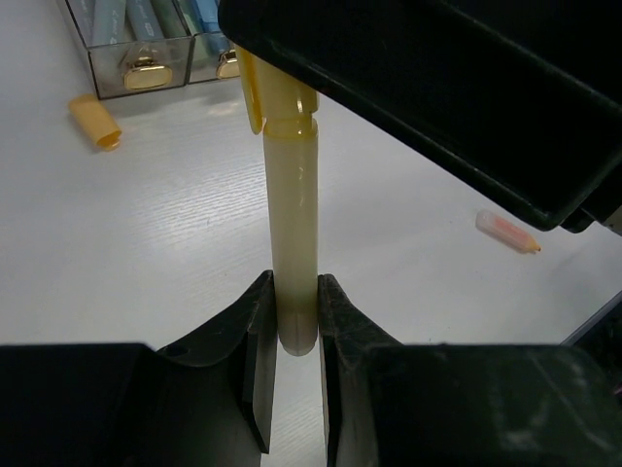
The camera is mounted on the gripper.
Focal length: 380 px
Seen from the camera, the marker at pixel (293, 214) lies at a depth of 0.10 metres.
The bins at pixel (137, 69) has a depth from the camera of 0.30 metres.
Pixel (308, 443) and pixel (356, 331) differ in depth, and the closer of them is pixel (356, 331).
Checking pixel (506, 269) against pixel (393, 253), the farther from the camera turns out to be pixel (506, 269).
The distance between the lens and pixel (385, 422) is 0.03 metres.
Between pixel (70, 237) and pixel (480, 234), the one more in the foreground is pixel (70, 237).
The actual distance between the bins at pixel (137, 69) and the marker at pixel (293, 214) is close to 0.27 metres.
